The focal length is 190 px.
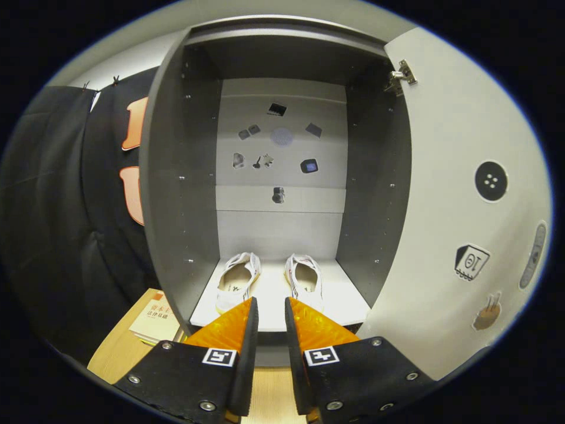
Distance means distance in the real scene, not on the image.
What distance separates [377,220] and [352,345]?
0.303m

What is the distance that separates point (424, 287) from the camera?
0.545 feet

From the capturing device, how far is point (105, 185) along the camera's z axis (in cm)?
57.3

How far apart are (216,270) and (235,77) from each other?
618mm

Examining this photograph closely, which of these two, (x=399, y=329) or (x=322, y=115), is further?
(x=322, y=115)

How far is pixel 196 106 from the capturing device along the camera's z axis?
277mm

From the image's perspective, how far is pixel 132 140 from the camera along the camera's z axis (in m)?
0.521

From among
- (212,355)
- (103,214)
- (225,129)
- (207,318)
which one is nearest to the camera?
(212,355)

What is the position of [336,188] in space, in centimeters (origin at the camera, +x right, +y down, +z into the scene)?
(14.5, -7.4, 50.1)

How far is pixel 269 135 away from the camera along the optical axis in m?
0.466

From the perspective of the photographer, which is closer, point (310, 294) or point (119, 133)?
point (310, 294)

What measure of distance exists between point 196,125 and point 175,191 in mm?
158

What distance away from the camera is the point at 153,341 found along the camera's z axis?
0.313 metres

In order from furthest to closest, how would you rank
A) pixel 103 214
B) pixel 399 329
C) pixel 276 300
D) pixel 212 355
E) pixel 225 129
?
pixel 103 214
pixel 225 129
pixel 276 300
pixel 399 329
pixel 212 355

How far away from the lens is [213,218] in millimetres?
461

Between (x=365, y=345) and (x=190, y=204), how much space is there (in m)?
0.332

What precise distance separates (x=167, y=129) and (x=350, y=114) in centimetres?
44.4

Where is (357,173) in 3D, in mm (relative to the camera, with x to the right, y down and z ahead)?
(178, -105, 424)

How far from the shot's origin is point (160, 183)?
0.676 feet

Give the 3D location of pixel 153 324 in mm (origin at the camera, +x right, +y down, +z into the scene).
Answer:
(-377, 381, 381)

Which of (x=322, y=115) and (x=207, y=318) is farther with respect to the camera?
(x=322, y=115)

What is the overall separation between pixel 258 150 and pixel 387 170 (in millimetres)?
318

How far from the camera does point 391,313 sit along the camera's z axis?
0.215 m
